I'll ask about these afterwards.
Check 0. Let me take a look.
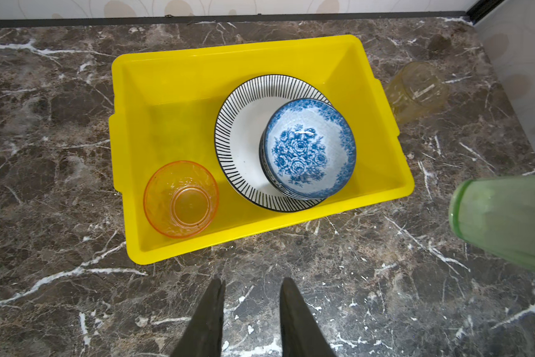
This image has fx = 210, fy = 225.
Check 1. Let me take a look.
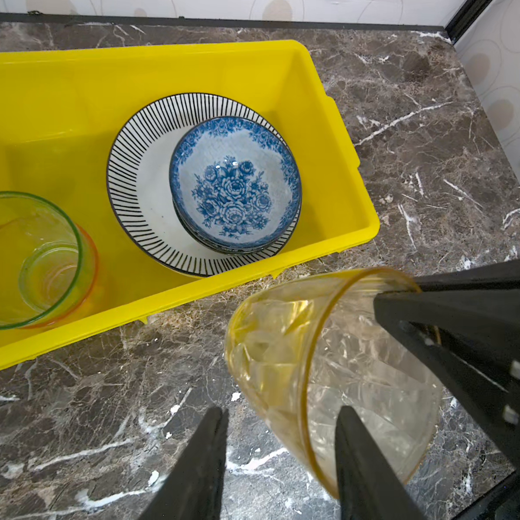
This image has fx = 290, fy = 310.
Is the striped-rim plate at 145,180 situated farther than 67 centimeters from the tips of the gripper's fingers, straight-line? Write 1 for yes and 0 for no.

0

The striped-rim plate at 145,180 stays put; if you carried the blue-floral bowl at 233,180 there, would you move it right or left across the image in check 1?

left

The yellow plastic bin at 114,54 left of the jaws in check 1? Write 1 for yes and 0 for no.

1

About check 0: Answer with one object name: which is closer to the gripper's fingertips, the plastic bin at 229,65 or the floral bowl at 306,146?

the floral bowl

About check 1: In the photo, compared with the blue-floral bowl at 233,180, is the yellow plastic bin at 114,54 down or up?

up

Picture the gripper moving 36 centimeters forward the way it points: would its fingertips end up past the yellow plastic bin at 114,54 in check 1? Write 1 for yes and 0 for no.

1

